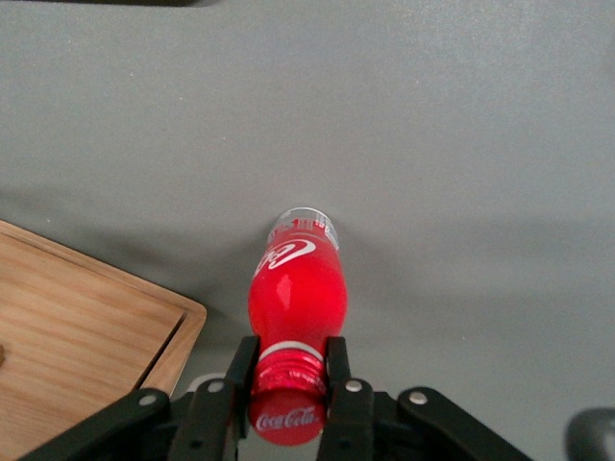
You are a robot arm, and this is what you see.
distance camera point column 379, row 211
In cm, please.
28.7 cm.
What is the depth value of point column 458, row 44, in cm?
25.4 cm.
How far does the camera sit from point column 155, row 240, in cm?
28.9 cm.
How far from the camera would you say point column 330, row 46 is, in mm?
253 mm.
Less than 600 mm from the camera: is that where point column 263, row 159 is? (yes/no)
Yes.
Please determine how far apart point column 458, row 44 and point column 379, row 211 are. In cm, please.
12.9 cm.
